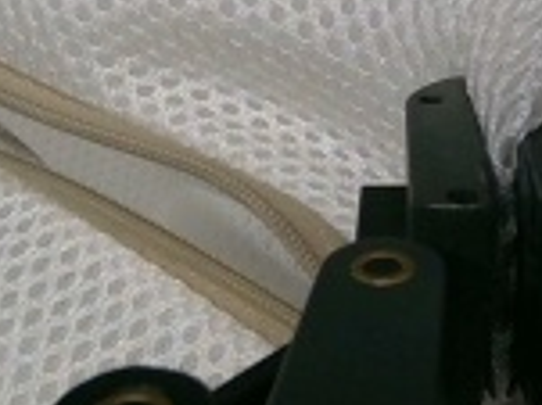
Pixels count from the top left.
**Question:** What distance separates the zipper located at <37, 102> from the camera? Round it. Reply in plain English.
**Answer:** It's 16cm away.

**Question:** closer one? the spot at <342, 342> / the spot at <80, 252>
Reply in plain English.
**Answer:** Should be the spot at <342, 342>.

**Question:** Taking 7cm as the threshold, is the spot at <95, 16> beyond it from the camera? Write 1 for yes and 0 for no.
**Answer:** 1

